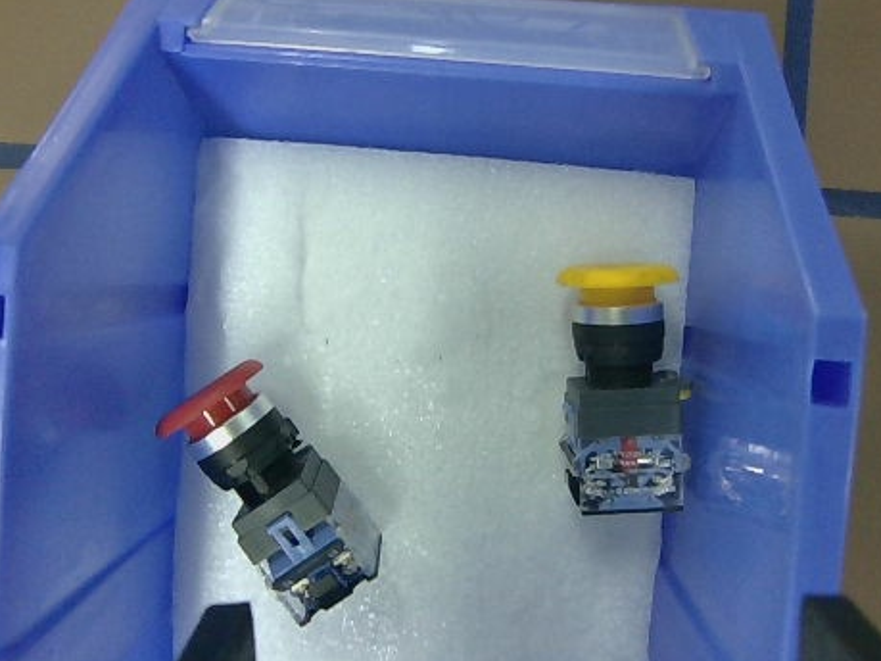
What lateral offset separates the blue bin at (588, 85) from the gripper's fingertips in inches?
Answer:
1.1 right
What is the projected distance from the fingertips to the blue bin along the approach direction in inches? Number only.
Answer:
4.4
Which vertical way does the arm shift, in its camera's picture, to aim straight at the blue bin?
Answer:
up
